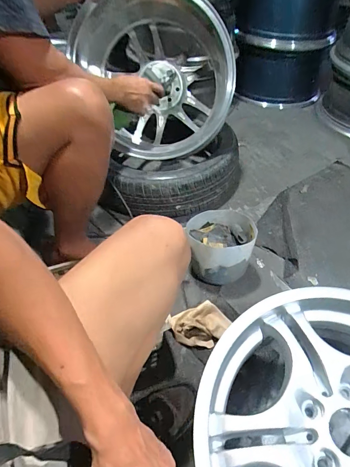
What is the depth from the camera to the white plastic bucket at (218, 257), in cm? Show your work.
Edges: (222, 209), (222, 285)
Physical size across the view ≈ 20.1 cm
Size in the image = 285 - 209 = 76 px
Focal length ≈ 310 px
Depth = focal length * physical size / size in the image = 310 * 20.1 / 76 = 82.0 cm
